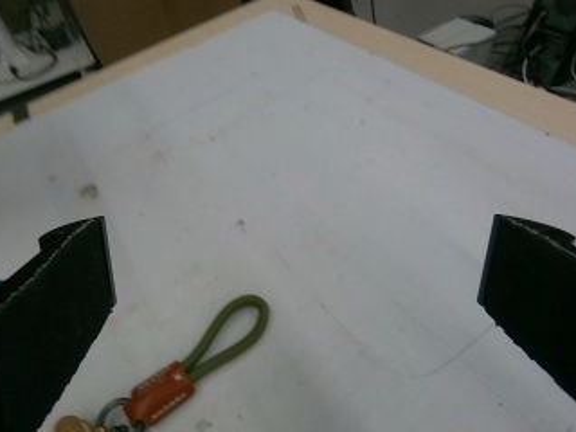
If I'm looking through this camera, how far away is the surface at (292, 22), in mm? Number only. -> 522
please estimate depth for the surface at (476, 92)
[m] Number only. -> 0.39
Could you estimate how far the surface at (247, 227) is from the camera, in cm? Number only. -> 30
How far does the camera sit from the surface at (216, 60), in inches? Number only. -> 19
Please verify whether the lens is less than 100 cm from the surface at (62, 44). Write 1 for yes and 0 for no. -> 0
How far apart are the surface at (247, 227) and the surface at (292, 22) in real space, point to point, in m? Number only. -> 0.35
